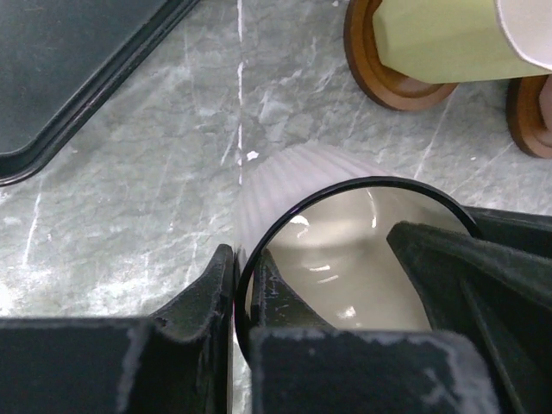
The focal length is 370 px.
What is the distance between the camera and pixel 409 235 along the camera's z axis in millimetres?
141

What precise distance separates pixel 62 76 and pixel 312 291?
18.9 cm

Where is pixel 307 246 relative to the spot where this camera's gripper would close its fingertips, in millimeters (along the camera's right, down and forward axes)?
(25, 0, 27)

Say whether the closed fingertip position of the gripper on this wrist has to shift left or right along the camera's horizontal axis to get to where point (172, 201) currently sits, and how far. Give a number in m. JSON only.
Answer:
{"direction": "left", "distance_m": 0.061}

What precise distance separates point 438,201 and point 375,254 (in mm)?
55

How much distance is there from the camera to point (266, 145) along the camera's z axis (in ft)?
0.875

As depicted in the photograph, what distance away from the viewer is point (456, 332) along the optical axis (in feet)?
0.419

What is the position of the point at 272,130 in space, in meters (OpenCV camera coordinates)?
(-0.002, -0.054, 0.266)

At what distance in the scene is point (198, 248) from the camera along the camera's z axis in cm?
26.5

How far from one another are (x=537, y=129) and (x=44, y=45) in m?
0.390

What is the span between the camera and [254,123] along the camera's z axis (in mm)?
261

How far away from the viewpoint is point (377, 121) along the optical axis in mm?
293

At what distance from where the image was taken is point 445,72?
22.4cm

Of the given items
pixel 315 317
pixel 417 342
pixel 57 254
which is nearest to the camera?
pixel 417 342

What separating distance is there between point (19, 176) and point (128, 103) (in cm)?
7.5

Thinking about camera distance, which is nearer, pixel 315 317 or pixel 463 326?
pixel 315 317

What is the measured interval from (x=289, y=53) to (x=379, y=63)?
67 millimetres

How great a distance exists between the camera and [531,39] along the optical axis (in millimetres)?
174

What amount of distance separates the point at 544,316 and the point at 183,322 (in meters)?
0.085

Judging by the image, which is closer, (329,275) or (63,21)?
(329,275)

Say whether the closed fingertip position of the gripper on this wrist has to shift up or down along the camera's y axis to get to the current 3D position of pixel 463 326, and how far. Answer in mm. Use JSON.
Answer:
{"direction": "down", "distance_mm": 21}

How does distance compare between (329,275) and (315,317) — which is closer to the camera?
(315,317)

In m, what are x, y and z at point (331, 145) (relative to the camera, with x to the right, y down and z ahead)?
(0.042, -0.047, 0.283)

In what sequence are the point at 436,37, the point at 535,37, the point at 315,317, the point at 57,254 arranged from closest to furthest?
the point at 315,317 → the point at 535,37 → the point at 436,37 → the point at 57,254

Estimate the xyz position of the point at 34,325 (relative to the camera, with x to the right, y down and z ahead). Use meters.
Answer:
(-0.022, 0.011, 0.033)

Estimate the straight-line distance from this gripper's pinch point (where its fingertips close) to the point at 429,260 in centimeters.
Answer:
6.7

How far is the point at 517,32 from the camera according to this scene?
0.171 meters
